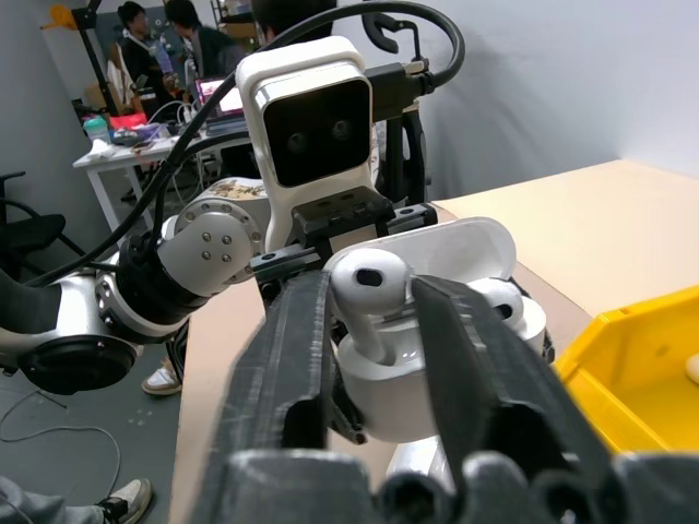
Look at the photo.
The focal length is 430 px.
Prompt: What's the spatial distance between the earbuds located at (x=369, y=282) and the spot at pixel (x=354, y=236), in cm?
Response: roughly 6.1 cm

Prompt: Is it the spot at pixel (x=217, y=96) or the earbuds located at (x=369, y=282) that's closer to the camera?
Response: The earbuds located at (x=369, y=282).

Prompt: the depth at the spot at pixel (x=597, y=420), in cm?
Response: It's 27.6 cm away.

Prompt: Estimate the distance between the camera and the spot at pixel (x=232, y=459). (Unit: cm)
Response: Somewhere near 5.2 cm.

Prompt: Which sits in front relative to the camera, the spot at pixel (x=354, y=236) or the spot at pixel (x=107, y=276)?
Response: It looks like the spot at pixel (x=354, y=236) is nearer.

